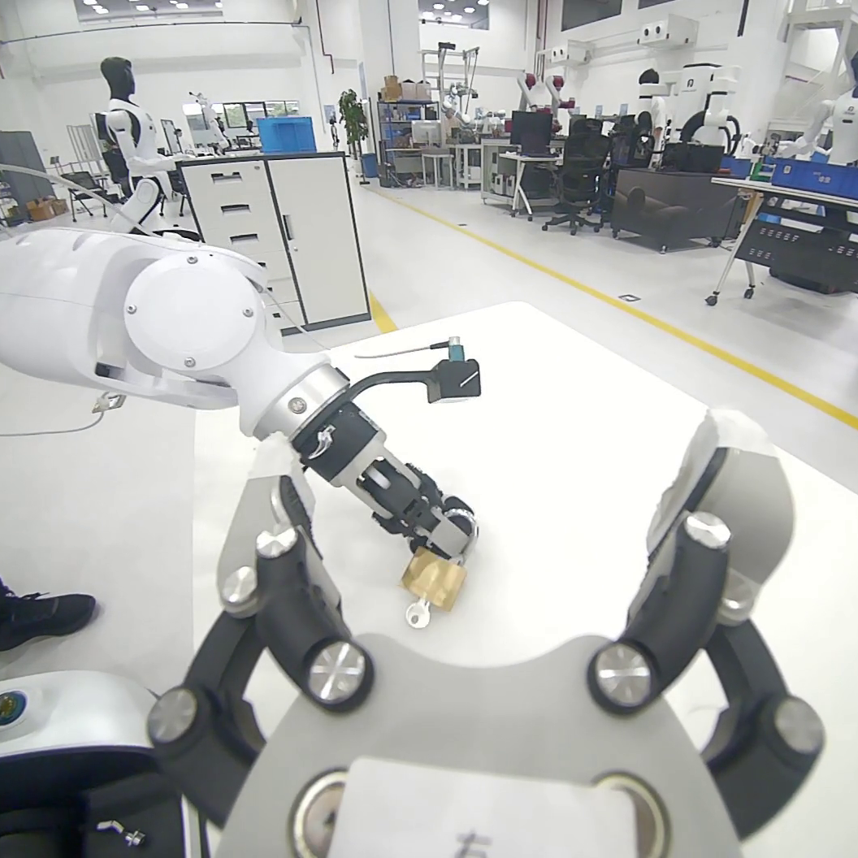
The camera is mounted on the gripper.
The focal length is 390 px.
To grasp the brass padlock, the gripper must open about 4.5 centimeters.
